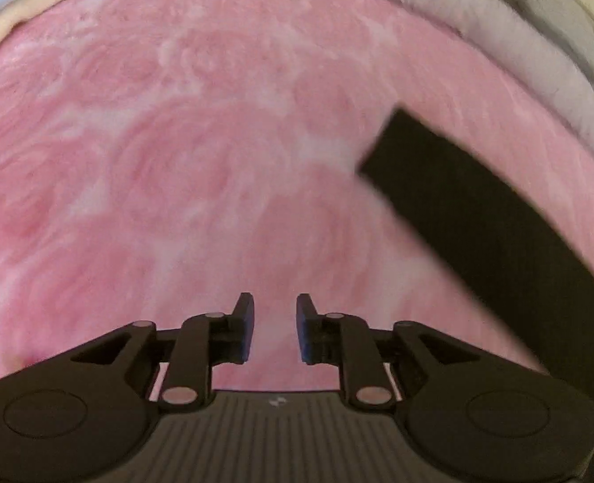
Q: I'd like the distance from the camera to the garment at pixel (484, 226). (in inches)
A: 11.0 inches.
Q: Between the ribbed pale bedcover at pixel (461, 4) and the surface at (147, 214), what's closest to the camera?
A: The surface at (147, 214).
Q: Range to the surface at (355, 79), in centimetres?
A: 31.1 centimetres.
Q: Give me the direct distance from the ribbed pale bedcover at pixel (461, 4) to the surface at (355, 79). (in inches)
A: 12.4 inches.
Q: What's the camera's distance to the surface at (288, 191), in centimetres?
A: 23.6 centimetres.
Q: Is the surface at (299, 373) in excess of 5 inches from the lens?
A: Yes.
